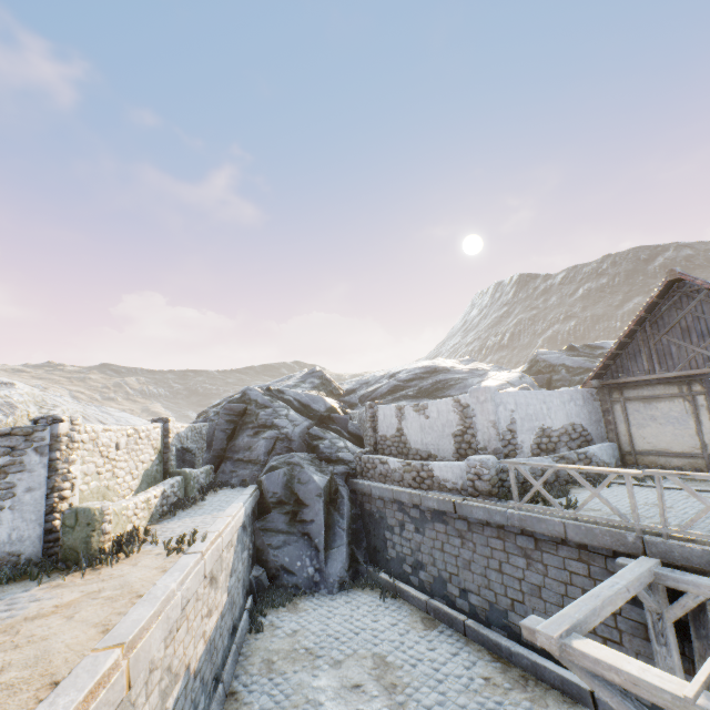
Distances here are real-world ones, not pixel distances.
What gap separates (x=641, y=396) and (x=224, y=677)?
1415cm

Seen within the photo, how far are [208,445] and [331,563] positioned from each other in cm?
990

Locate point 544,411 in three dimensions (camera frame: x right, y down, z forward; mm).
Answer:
(6323, 1873, 11867)

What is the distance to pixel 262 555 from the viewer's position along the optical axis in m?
13.4

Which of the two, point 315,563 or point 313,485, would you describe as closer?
point 315,563

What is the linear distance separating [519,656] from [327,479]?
843cm

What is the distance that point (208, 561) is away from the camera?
7461 mm

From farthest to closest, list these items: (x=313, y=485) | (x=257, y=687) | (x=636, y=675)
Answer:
1. (x=313, y=485)
2. (x=257, y=687)
3. (x=636, y=675)

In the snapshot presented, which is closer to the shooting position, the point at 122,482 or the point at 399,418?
the point at 122,482

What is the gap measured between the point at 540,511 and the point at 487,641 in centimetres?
357

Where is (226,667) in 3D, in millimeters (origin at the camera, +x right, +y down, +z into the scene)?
(-3045, 7422, 8438)

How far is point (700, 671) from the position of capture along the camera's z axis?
355cm

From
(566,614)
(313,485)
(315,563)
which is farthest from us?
(313,485)

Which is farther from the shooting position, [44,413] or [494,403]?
[44,413]

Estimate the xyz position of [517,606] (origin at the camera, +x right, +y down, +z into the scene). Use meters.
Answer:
(3.86, 5.97, 8.44)

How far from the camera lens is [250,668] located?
880 cm

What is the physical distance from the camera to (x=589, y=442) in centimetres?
1238

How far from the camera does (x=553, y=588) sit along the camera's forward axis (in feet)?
25.8

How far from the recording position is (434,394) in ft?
84.2

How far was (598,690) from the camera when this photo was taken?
402 centimetres

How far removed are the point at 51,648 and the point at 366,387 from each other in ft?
79.6

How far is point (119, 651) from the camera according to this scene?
4.17m

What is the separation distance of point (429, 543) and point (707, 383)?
9.37 meters
